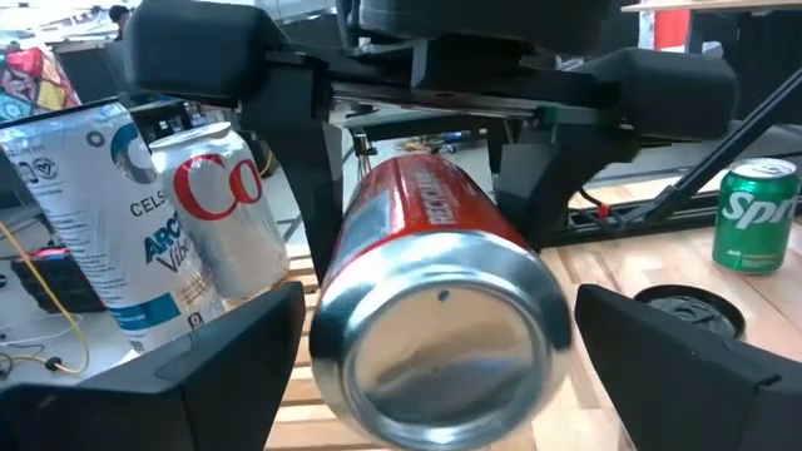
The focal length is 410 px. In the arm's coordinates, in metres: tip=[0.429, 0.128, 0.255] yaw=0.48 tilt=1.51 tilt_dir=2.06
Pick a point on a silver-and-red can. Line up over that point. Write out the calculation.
Silver-and-red can: pixel (441, 336)
Where the gripper would land: (442, 299)
Gap right in the image ≈ 0.000 m
Gap up in the image ≈ -0.027 m
Image right, in the arm's axes = (cos(yaw), sin(yaw)) = (cos(0.48), sin(0.48)) = (0.887, 0.462)
Image up, in the arm's axes = (-sin(yaw), cos(yaw)) = (-0.462, 0.887)
Move = gap right × image right + gap up × image up = 0.000 × (0.887, 0.462) + (-0.027) × (-0.462, 0.887) = (0.012, -0.024) m
New position = tip + move = (0.429, 0.128) + (0.012, -0.024) = (0.441, 0.104) m
Distance to move = √(0.012² + (-0.024)²) = 0.027 m
Lined up before moving (within 0.02 m)? 0.027 ≥ 0.02, so no
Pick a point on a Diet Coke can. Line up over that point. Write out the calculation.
Diet Coke can: pixel (202, 157)
Where the gripper would land: (442, 299)
Gap right in the image ≈ -0.138 m
Gap up in the image ≈ 0.166 m
Image right, in the arm's axes = (cos(yaw), sin(yaw)) = (cos(0.48), sin(0.48)) = (0.887, 0.462)
Image up, in the arm's axes = (-sin(yaw), cos(yaw)) = (-0.462, 0.887)
Move = gap right × image right + gap up × image up = -0.138 × (0.887, 0.462) + 0.166 × (-0.462, 0.887) = (-0.199, 0.083) m
New position = tip + move = (0.429, 0.128) + (-0.199, 0.083) = (0.230, 0.211) m
Distance to move = √((-0.199)² + 0.083²) = 0.216 m
Lined up before moving (within 0.02 m)? 0.216 ≥ 0.02, so no
